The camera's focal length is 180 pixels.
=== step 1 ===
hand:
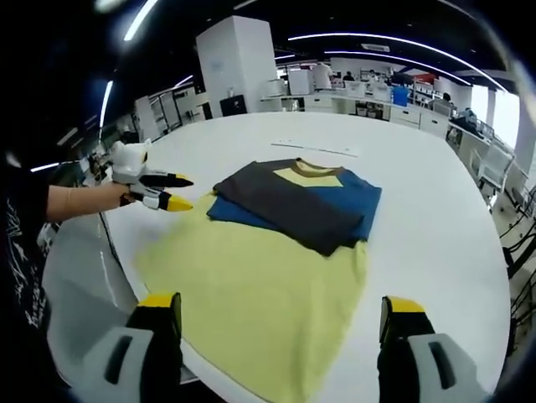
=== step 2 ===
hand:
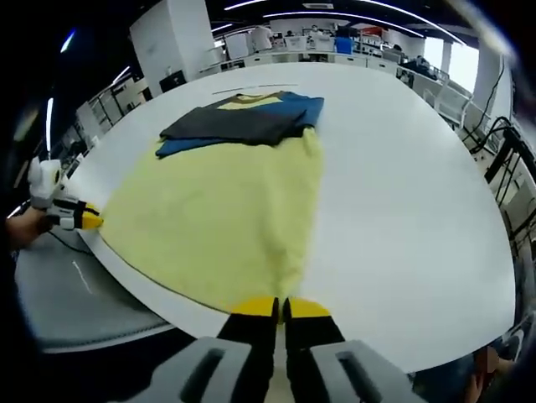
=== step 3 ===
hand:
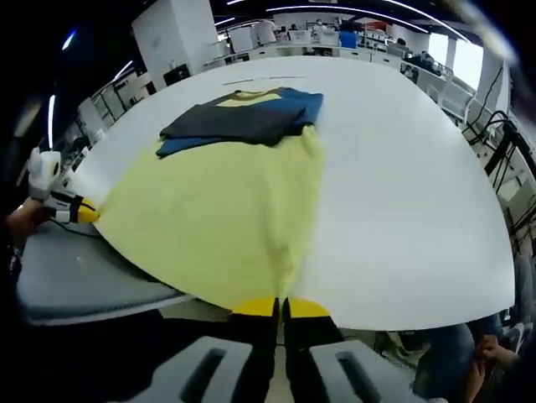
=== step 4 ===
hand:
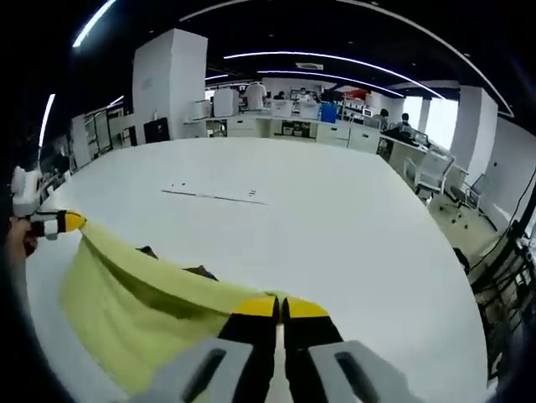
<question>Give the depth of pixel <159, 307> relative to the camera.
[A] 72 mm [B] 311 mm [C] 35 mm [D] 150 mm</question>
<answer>D</answer>
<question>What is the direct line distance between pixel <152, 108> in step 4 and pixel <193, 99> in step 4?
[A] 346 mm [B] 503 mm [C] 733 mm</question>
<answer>C</answer>
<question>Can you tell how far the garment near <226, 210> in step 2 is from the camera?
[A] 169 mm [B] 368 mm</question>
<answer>A</answer>
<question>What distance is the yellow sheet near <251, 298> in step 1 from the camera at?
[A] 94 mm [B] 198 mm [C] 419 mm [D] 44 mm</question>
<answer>B</answer>
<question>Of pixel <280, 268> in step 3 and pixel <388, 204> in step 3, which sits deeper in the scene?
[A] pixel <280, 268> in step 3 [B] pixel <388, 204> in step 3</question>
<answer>B</answer>
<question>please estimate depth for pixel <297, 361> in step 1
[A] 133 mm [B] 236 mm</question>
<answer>A</answer>
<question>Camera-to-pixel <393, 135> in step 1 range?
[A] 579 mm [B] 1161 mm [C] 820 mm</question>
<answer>A</answer>
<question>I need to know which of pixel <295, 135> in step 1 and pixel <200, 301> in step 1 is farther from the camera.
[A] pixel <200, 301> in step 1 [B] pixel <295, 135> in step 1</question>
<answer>B</answer>
